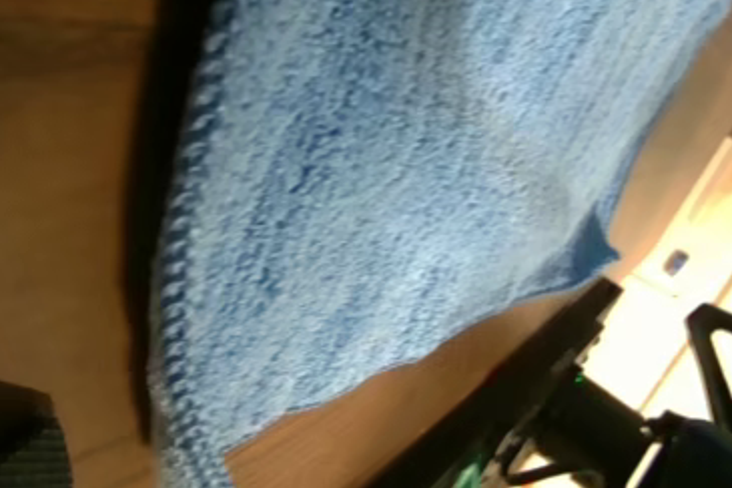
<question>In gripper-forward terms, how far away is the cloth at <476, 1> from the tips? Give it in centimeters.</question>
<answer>Approximately 5.9 centimeters.</answer>
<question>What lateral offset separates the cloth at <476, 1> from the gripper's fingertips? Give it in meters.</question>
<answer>I'd say 0.023 meters to the right.</answer>
